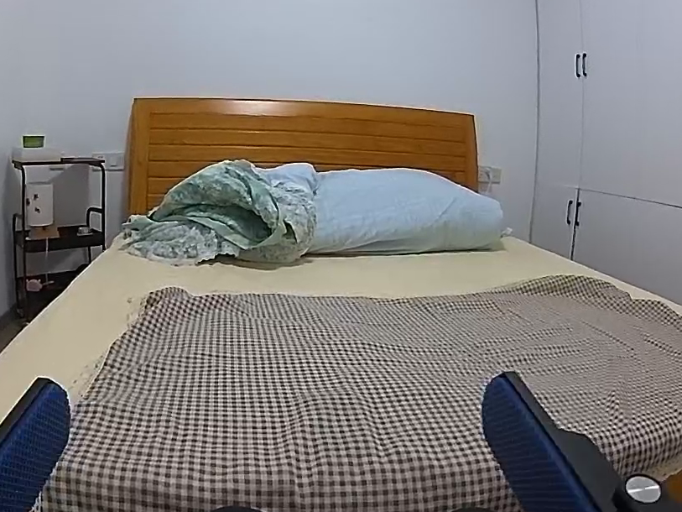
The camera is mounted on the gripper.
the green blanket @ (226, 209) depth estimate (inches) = 62.9
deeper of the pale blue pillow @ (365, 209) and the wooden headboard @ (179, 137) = wooden headboard
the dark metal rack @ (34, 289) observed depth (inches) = 82.5
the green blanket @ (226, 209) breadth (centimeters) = 29.2
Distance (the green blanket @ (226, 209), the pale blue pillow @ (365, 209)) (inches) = 21.0
